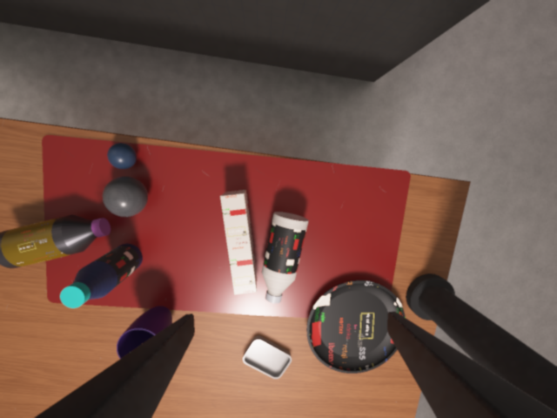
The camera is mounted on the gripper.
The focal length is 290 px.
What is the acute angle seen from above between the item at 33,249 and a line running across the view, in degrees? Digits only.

13

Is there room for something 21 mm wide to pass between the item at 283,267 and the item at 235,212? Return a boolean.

False

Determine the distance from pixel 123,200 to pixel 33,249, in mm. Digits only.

162

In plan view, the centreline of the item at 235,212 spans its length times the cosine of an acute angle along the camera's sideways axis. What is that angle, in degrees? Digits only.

84

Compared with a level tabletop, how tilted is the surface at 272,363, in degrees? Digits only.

0

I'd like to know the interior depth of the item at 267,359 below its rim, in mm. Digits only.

11

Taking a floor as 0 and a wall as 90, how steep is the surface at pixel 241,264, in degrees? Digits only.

0

